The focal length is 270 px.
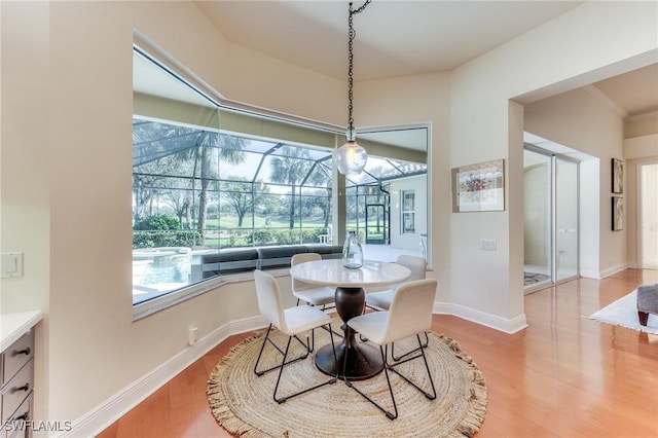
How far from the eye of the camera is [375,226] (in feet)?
17.4

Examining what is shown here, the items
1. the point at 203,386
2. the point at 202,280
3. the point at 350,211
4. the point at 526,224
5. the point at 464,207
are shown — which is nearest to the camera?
the point at 203,386

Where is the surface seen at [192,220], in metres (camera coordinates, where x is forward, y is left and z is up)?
(2.83, 1.43, -0.02)

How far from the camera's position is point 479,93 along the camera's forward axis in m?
3.24

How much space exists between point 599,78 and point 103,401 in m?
4.71

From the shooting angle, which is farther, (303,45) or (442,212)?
(442,212)

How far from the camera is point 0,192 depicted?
4.45 feet

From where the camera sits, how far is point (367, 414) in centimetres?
175

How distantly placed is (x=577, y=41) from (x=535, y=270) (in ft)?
14.7

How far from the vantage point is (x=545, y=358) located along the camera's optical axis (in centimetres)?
246

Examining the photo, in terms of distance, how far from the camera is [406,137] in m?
3.99

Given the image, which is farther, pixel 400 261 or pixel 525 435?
pixel 400 261

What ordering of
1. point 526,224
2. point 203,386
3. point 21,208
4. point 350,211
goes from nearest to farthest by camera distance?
point 21,208 < point 203,386 < point 350,211 < point 526,224

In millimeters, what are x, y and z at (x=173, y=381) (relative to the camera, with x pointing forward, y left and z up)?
(2125, 1222, -1279)

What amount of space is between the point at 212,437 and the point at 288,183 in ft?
9.06

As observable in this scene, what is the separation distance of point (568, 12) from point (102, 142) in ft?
13.1

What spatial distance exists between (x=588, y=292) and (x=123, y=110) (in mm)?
6628

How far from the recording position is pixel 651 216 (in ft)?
21.0

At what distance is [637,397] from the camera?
1915mm

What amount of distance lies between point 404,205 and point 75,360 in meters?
4.32

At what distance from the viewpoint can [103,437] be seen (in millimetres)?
1597

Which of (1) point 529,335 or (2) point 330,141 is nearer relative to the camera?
(1) point 529,335

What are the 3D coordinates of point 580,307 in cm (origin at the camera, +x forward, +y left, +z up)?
(379, -352, -124)
